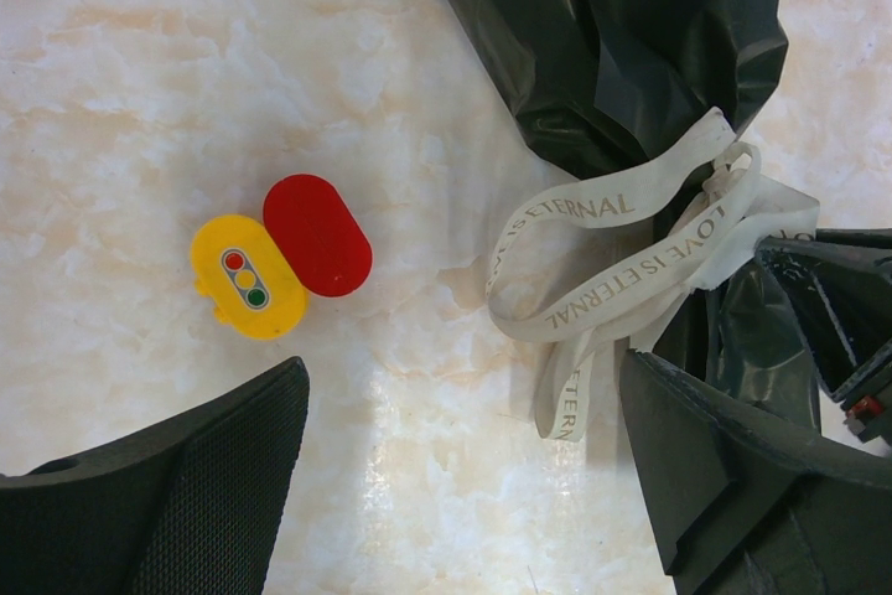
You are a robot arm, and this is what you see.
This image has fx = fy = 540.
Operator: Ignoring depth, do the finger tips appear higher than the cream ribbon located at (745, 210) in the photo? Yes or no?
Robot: No.
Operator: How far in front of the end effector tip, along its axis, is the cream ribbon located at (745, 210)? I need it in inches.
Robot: 4.4 inches in the pointing direction.
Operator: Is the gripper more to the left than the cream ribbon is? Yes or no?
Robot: yes
